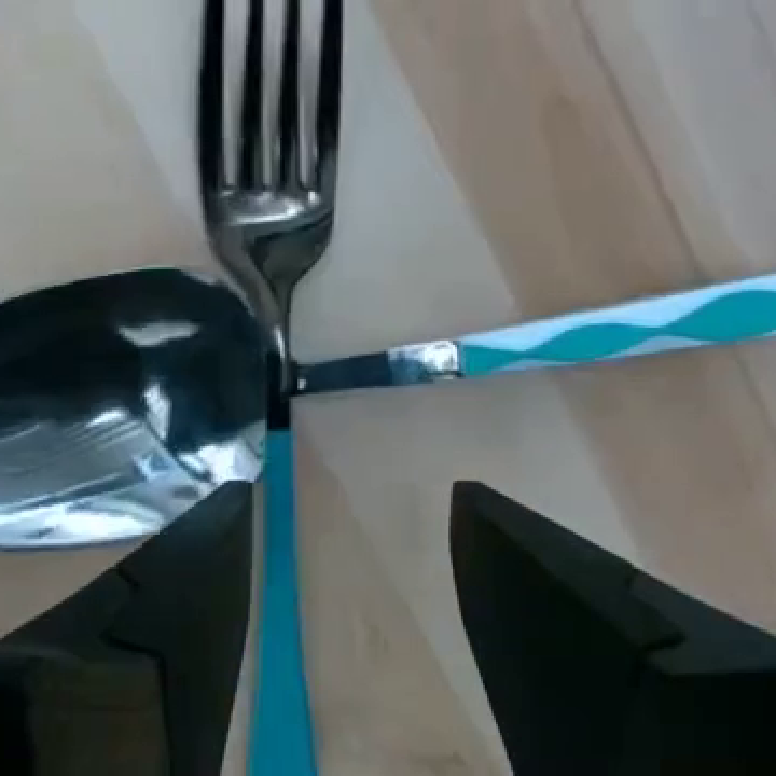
To have a horizontal scan of the image reach the spoon at (76, 423) before the fork at (274, 130), should it begin at the right or left edge?
left

To crop the spoon at (76, 423) out of the photo while keeping the fork at (274, 130), which edge should you trim from: top or bottom?
bottom

If the camera were centred on the spoon at (76, 423) and should pan to centre the fork at (274, 130), which pan direction would be an error, left or right?
left

